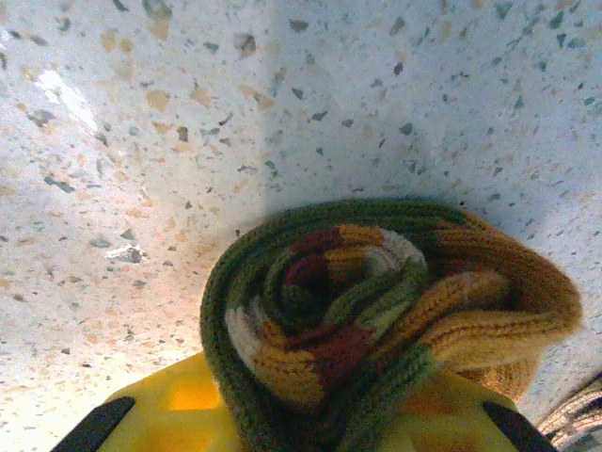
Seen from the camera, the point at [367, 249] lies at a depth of 8 centimeters.
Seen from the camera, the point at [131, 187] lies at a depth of 7 centimeters.
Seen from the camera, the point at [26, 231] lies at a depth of 7 centimeters.
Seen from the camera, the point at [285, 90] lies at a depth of 7 centimeters.
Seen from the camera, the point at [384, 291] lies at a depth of 7 centimeters.
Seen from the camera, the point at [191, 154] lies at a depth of 7 centimeters.
